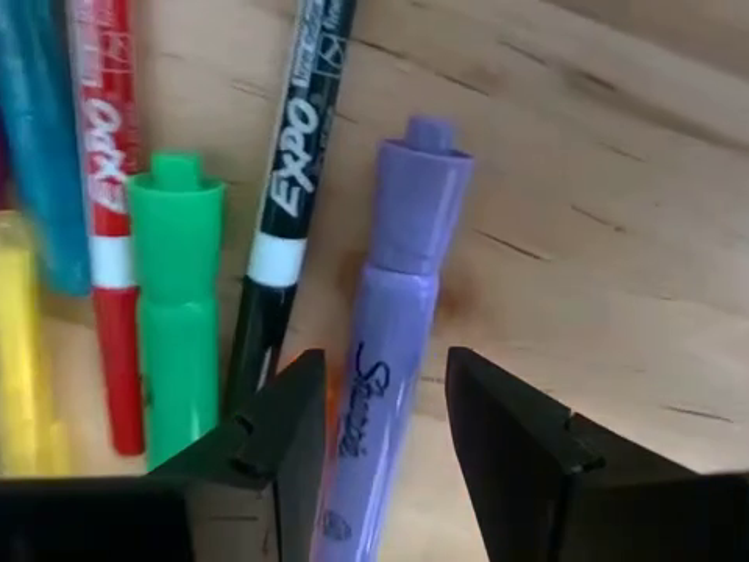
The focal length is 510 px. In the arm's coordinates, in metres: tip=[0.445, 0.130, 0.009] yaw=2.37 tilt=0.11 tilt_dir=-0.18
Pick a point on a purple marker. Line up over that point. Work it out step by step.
Purple marker: at (379, 344)
Spot straight below the gripper: (393, 367)
Error right in the image ≈ -0.003 m
Error up in the image ≈ 0.006 m
Image right, in the arm's axes = (cos(yaw), sin(yaw)) = (cos(2.37), sin(2.37)) = (-0.717, 0.697)
Image up, in the arm's axes = (-sin(yaw), cos(yaw)) = (-0.697, -0.717)
Move = error right * image right + error up * image up = -0.003 * (-0.717, 0.697) + 0.006 * (-0.697, -0.717) = (-0.002, -0.006) m
Target = tip + move = (0.445, 0.130) + (-0.002, -0.006) = (0.443, 0.124) m
Length of the move = sqrt((-0.002)^2 + (-0.006)^2) = 0.006 m
Lined up before the move (within 0.02 m)? 0.006 < 0.02, so yes
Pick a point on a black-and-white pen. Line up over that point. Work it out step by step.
Black-and-white pen: at (287, 203)
Spot straight below the gripper: (393, 367)
Error right in the image ≈ -0.021 m
Error up in the image ≈ 0.035 m
Image right, in the arm's axes = (cos(yaw), sin(yaw)) = (cos(2.37), sin(2.37)) = (-0.717, 0.697)
Image up, in the arm's axes = (-sin(yaw), cos(yaw)) = (-0.697, -0.717)
Move = error right * image right + error up * image up = -0.021 * (-0.717, 0.697) + 0.035 * (-0.697, -0.717) = (-0.009, -0.040) m
Target = tip + move = (0.445, 0.130) + (-0.009, -0.040) = (0.436, 0.090) m
Length of the move = sqrt((-0.009)^2 + (-0.040)^2) = 0.041 m
Lined up before the move (within 0.02 m)? 0.041 >= 0.02, so no
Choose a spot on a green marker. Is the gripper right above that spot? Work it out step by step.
Green marker: at (180, 297)
Spot straight below the gripper: (393, 367)
Error right in the image ≈ -0.044 m
Error up in the image ≈ 0.016 m
Image right, in the arm's axes = (cos(yaw), sin(yaw)) = (cos(2.37), sin(2.37)) = (-0.717, 0.697)
Image up, in the arm's axes = (-sin(yaw), cos(yaw)) = (-0.697, -0.717)
Move = error right * image right + error up * image up = -0.044 * (-0.717, 0.697) + 0.016 * (-0.697, -0.717) = (0.020, -0.042) m
Target = tip + move = (0.445, 0.130) + (0.020, -0.042) = (0.465, 0.088) m
Length of the move = sqrt(0.020^2 + (-0.042)^2) = 0.047 m
Lined up (within 0.02 m)? 0.047 >= 0.02, so no
